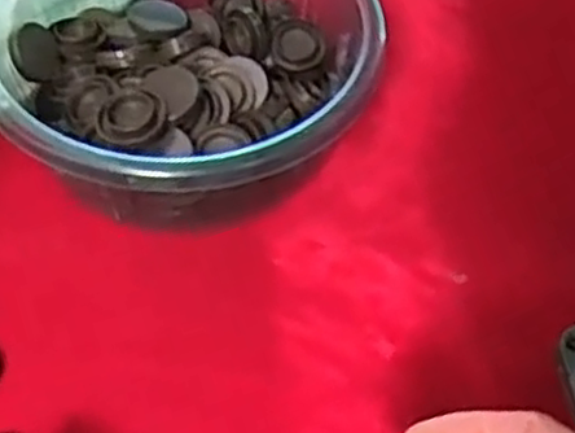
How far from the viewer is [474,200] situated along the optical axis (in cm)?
53.9

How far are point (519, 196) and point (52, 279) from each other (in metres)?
0.269

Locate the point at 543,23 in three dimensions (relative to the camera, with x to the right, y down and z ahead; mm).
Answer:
(178, -134, 621)

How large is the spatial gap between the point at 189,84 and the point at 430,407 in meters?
0.201

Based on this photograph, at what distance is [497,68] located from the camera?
599 millimetres

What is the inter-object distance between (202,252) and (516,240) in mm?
178

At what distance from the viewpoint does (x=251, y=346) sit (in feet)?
1.525

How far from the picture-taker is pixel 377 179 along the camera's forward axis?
0.544m

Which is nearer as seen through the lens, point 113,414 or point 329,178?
point 113,414

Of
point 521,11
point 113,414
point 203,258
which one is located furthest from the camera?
point 521,11

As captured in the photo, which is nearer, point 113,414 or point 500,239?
point 113,414

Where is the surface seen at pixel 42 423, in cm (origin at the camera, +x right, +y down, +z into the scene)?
(-11.3, 9.5, 44.1)

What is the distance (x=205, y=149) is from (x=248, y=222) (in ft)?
0.201

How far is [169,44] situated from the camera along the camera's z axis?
1.703 ft

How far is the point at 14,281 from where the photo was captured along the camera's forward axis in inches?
19.10

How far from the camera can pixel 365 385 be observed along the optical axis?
1.485 feet

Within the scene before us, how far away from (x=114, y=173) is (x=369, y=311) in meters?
0.150

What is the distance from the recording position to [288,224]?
1.693 ft

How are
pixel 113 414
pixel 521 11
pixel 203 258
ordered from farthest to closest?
pixel 521 11 → pixel 203 258 → pixel 113 414

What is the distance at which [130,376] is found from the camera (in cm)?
45.7

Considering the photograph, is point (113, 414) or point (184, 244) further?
point (184, 244)

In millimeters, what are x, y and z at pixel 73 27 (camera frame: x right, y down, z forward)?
(-126, -111, 543)

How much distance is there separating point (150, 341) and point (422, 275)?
0.149 m
